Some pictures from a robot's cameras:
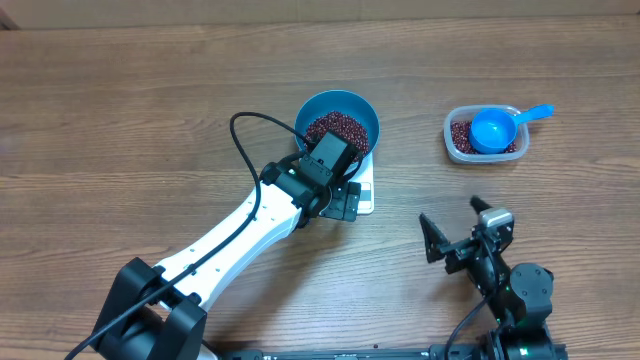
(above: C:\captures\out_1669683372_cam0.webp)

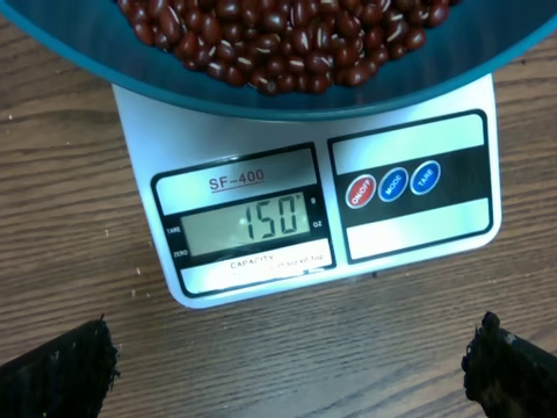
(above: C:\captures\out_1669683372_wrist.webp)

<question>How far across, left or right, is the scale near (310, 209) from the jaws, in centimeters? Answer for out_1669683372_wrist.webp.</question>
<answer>0.5 cm to the right</answer>
